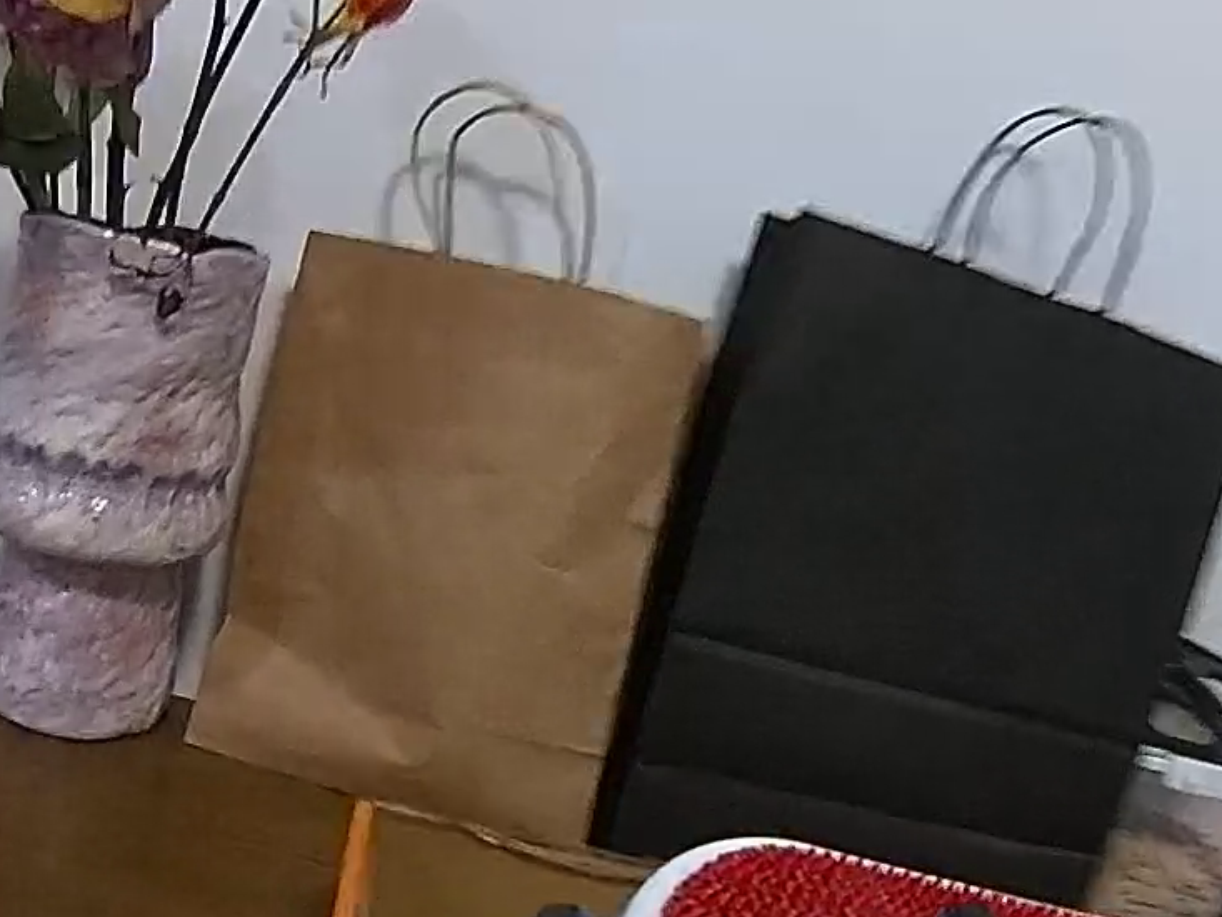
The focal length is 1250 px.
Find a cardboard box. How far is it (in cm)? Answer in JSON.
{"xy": [352, 901], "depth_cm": 35.9}
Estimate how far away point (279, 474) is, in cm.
57.5
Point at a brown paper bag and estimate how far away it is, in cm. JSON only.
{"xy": [460, 552], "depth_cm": 57.6}
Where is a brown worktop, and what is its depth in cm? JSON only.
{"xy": [27, 851], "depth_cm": 43.1}
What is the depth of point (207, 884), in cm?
46.2
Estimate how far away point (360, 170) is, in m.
0.581
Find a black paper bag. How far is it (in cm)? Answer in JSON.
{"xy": [926, 584], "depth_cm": 57.9}
